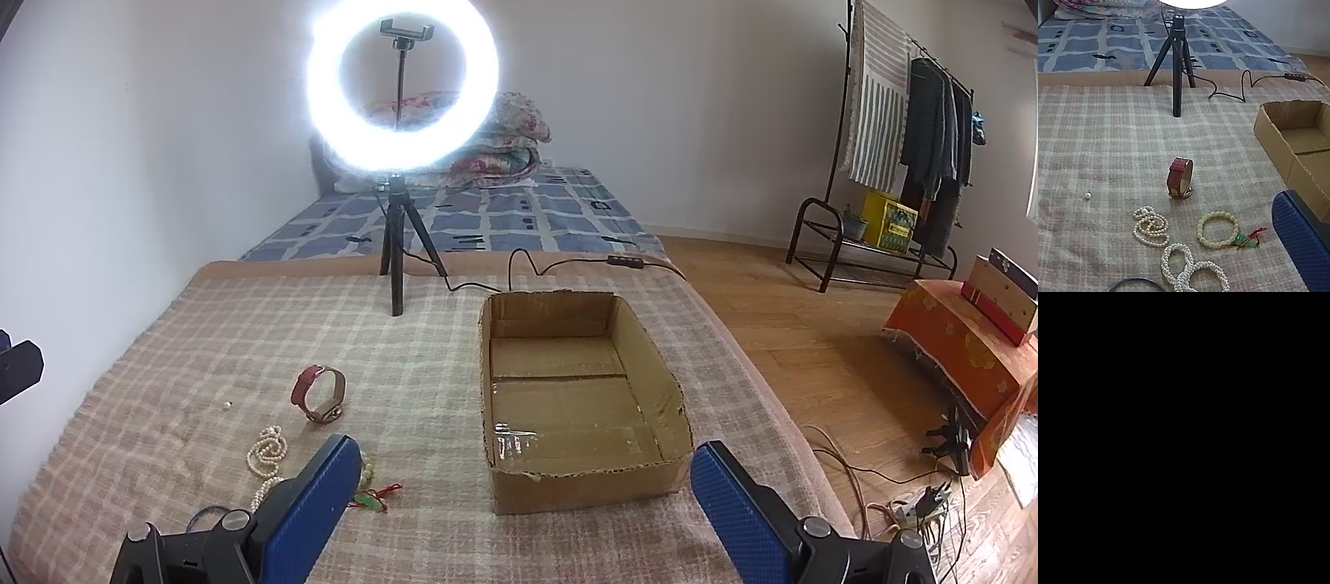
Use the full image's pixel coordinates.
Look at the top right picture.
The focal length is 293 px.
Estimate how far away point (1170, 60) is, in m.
0.90
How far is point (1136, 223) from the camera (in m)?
0.37
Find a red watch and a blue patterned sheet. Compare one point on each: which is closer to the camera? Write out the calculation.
Red watch: pixel (1181, 178), depth ~ 38.5 cm
Blue patterned sheet: pixel (1147, 41), depth ~ 103.3 cm
Depths: 38.5 < 103.3
Closer: red watch
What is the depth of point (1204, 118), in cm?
59.0
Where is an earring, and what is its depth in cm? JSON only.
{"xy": [1088, 196], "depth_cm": 39.8}
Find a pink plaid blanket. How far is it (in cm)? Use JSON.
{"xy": [1063, 140], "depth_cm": 50.8}
